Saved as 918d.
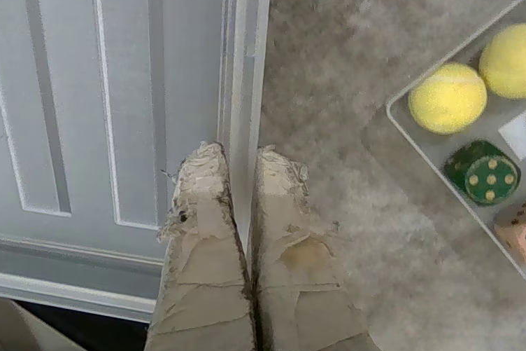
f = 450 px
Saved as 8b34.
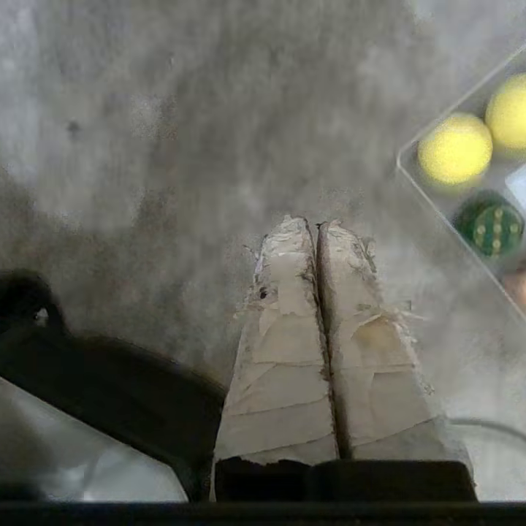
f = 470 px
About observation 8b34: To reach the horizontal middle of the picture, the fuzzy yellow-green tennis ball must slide left.
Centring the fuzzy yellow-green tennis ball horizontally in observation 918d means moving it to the left.
